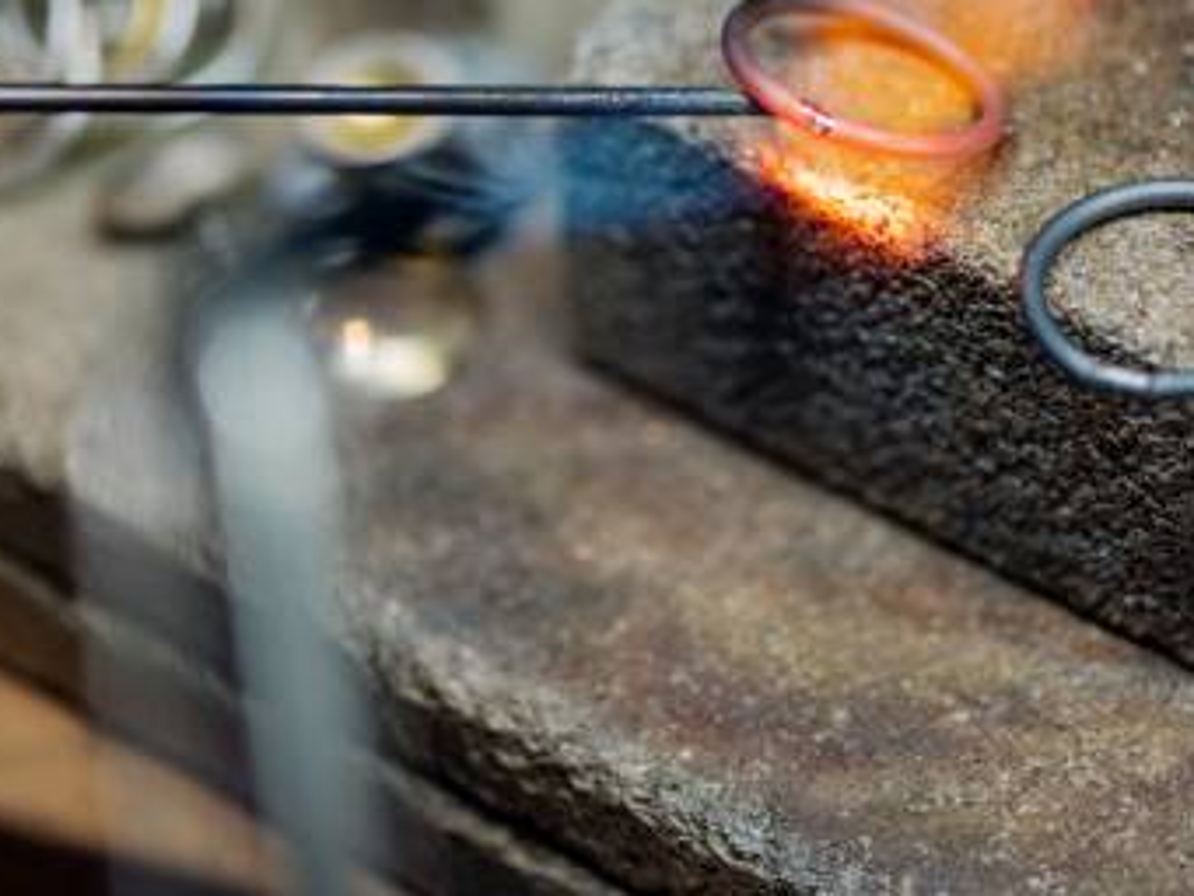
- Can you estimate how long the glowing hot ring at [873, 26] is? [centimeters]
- 2.1 centimeters, roughly.
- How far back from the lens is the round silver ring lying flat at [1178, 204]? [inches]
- Approximately 13.1 inches.
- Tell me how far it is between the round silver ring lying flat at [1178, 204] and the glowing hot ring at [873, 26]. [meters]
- It's about 0.027 meters.
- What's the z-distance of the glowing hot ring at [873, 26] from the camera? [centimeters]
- Estimated at 34.5 centimeters.
